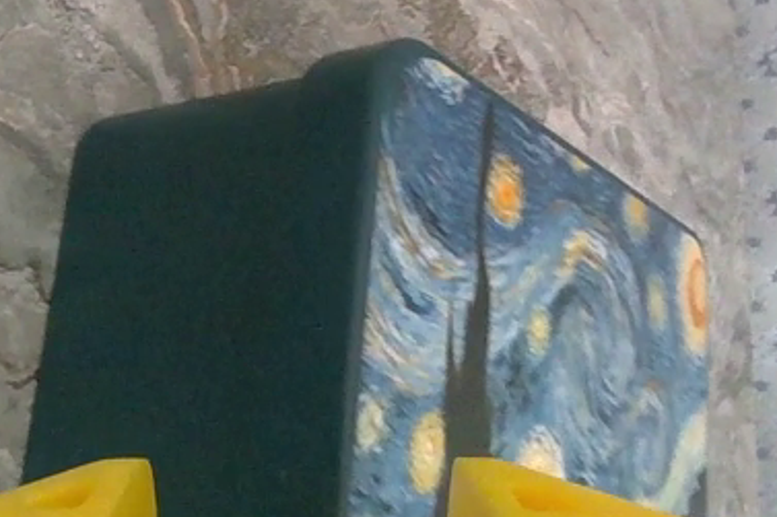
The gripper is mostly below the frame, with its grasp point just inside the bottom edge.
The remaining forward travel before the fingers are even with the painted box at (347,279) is 2.6 cm.
